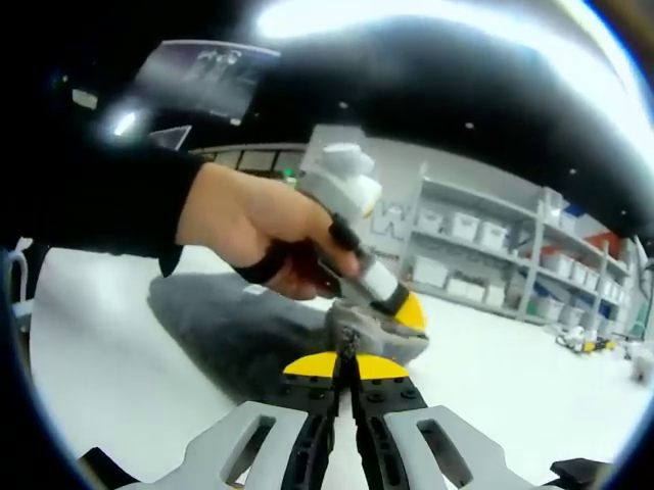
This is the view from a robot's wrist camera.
1. Give me the depth of the spot at pixel column 211, row 204.
Approx. 134mm
2. Does the gap between the lens and the grey towel at column 255, row 332 exceed 300mm? (yes/no)
No
3. which of the spot at pixel column 289, row 359 and the spot at pixel column 420, row 136 does the camera see from farther away
The spot at pixel column 420, row 136
4. In the actual world, the grey towel at column 255, row 332 is how far from the spot at pixel column 286, row 93?
Approx. 3361mm
5. between the spot at pixel column 286, row 93 and the spot at pixel column 218, row 218 which is further from camera
The spot at pixel column 286, row 93
6. Depth to the spot at pixel column 338, row 169, please.
Approx. 181mm
7. Camera distance of the spot at pixel column 348, row 198?
Approx. 178mm
8. Say how far the spot at pixel column 218, row 218 is from the spot at pixel column 338, row 169.
Approx. 109mm
